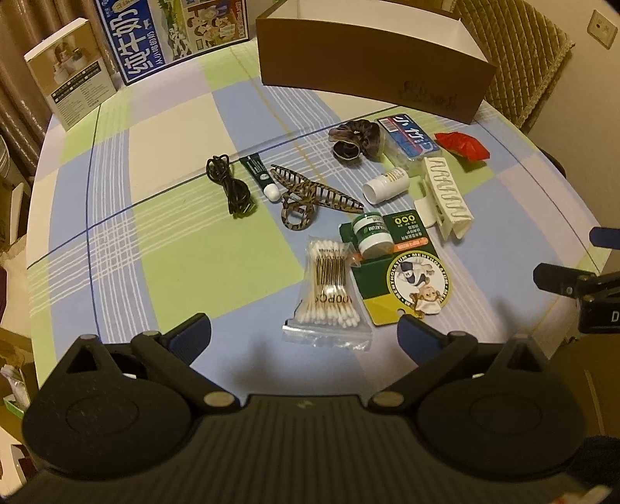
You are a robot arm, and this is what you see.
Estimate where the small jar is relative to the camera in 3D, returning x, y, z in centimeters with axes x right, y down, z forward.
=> (6.1, -0.9, 25.2)
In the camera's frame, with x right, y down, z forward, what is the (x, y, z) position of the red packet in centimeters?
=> (20.6, -13.2, 31.8)
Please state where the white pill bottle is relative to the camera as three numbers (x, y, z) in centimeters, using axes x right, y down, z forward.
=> (8.4, -6.5, 28.8)
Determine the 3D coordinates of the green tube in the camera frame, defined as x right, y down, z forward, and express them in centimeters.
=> (-5.0, -8.1, 31.7)
